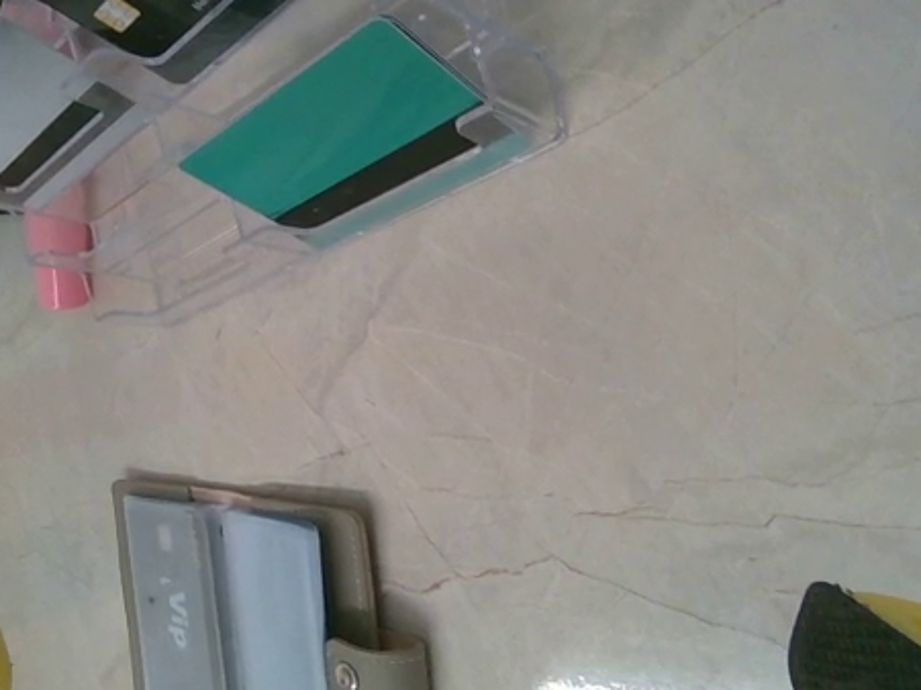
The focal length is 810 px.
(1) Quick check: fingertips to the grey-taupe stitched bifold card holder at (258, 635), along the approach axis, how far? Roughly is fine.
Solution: 15 centimeters.
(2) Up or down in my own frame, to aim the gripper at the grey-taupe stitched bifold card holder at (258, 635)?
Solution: Down.
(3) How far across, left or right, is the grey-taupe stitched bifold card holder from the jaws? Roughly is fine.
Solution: 5 centimeters to the left.
